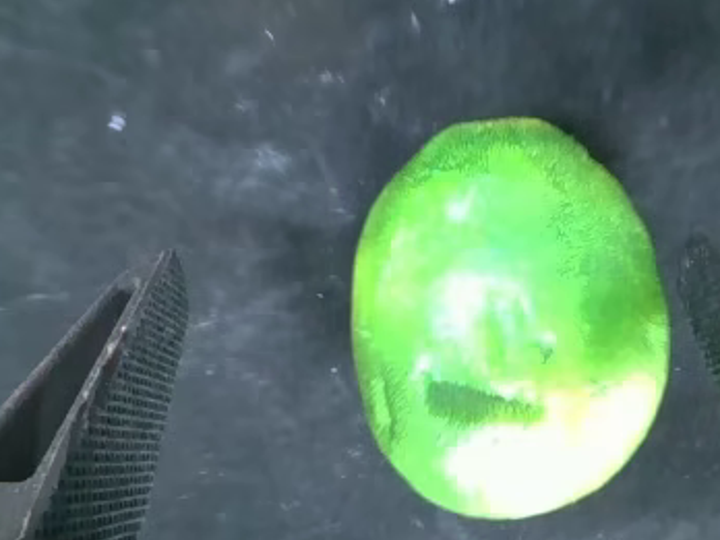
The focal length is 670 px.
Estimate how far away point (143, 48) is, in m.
0.140
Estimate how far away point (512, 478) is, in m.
0.125
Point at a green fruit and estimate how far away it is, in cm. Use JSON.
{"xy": [507, 319], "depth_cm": 11.3}
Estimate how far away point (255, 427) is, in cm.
18.7
